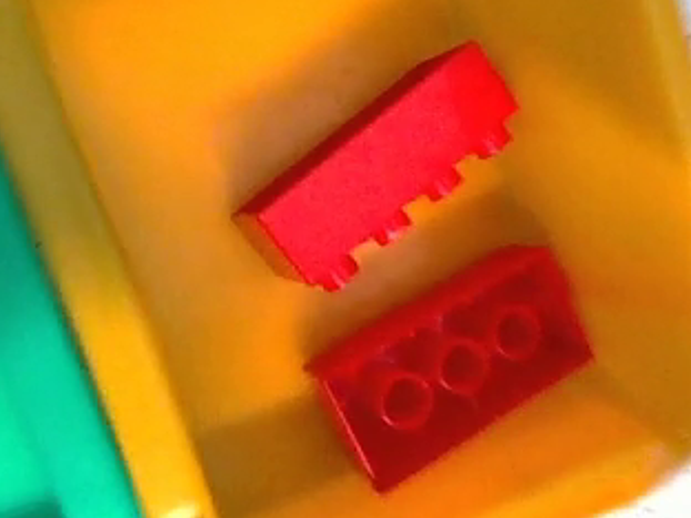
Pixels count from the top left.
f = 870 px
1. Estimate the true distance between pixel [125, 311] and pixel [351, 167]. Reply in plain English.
The direct distance between pixel [125, 311] and pixel [351, 167] works out to 7.1 cm.
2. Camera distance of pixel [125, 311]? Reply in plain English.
The camera is separated from pixel [125, 311] by 12.9 cm.
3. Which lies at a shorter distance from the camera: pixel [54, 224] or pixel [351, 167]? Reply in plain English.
When pixel [54, 224] and pixel [351, 167] are compared by distance to the camera, the closer is pixel [54, 224].
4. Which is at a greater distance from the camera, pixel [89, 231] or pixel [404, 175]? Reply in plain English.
Of pixel [89, 231] and pixel [404, 175], the one farther from the camera is pixel [404, 175].
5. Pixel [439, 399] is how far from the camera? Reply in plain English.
The depth of pixel [439, 399] is 20.4 cm.
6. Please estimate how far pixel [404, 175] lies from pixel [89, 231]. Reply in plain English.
Straight-line distance, pixel [404, 175] to pixel [89, 231]: 8.0 cm.
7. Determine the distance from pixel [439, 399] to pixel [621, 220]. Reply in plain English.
Straight-line distance, pixel [439, 399] to pixel [621, 220]: 5.9 cm.
